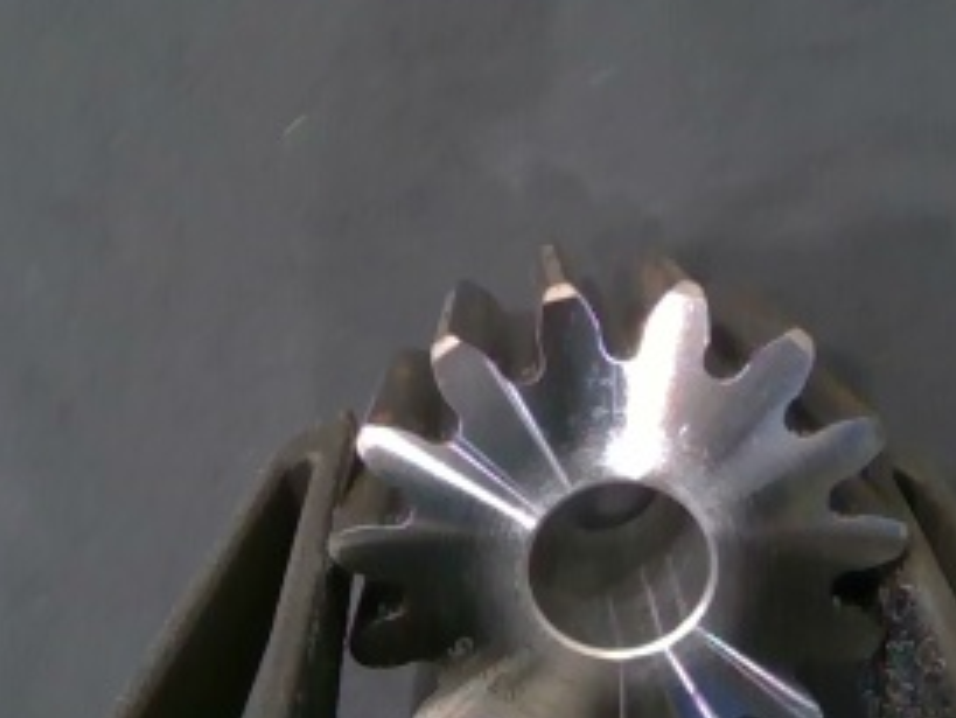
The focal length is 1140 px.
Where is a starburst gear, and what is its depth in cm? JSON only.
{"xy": [688, 562], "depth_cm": 10.3}
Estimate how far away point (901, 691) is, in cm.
9.8
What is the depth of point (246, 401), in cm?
16.3
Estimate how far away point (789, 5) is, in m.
0.145
